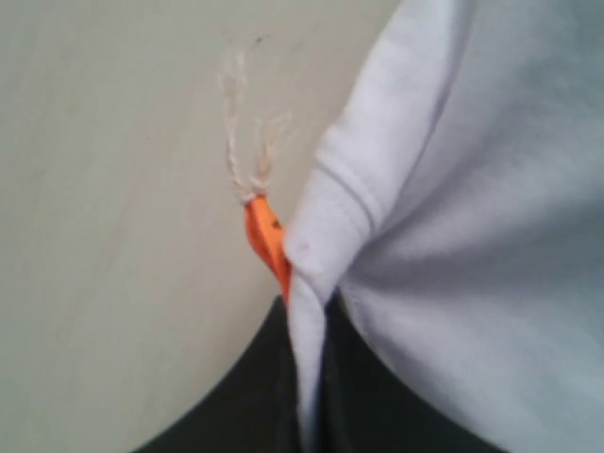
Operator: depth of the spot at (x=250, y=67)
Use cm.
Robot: 17.1
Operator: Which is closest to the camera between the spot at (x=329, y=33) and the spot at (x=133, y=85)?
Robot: spot at (x=329, y=33)
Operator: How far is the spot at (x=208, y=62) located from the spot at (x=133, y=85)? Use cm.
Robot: 4.2
